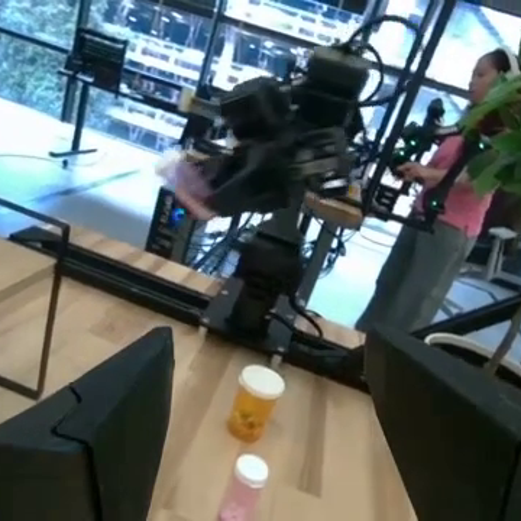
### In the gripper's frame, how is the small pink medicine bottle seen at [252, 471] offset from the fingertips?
right by 0.010 m, then down by 0.218 m, then forward by 0.190 m

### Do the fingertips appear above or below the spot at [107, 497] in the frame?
above

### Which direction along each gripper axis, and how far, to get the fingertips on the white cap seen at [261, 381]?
right by 0.024 m, then down by 0.214 m, then forward by 0.305 m

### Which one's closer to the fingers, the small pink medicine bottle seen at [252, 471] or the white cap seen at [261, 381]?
the small pink medicine bottle

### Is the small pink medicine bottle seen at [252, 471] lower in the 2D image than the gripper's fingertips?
yes

